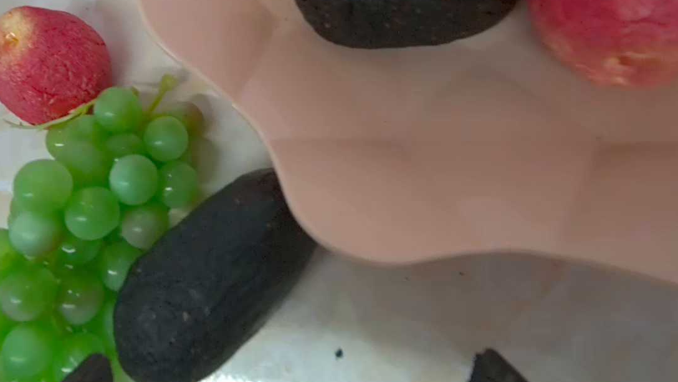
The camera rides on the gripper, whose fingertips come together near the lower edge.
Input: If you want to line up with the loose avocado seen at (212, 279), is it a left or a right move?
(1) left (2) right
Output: (1) left
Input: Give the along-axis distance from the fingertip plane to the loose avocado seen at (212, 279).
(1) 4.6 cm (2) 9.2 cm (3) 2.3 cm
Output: (1) 4.6 cm
